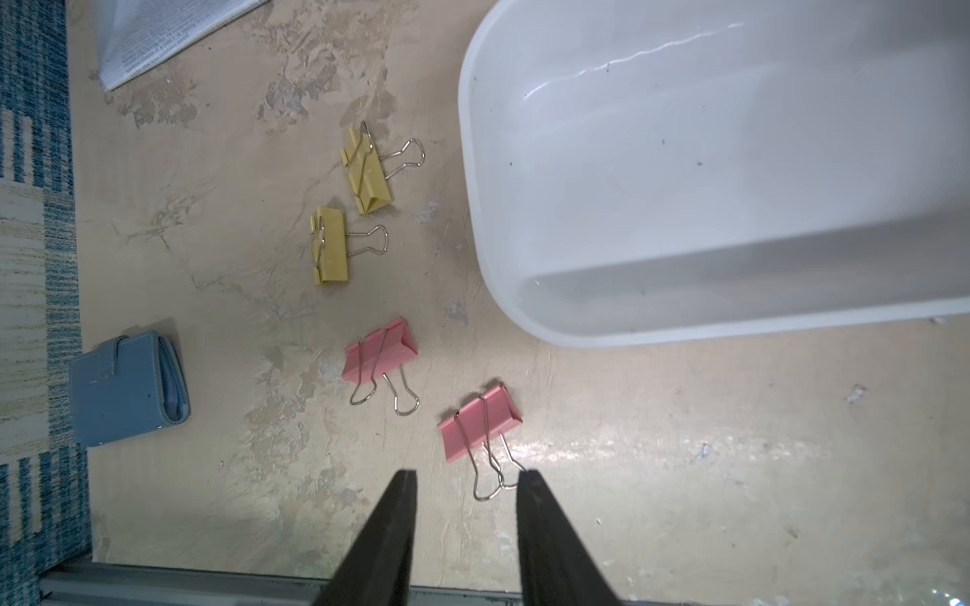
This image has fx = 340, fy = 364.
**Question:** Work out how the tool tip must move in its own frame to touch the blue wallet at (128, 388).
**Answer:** 27.9 cm to the left / 10.2 cm down / 15.2 cm forward

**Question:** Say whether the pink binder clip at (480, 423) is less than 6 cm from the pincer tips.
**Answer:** Nope

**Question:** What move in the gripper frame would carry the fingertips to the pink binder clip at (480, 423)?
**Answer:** 0.7 cm to the right / 7.7 cm down / 9.5 cm forward

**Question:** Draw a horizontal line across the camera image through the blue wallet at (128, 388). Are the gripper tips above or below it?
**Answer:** Below

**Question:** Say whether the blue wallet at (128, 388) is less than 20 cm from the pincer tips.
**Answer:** Nope

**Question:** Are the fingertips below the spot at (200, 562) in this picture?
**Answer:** Nope

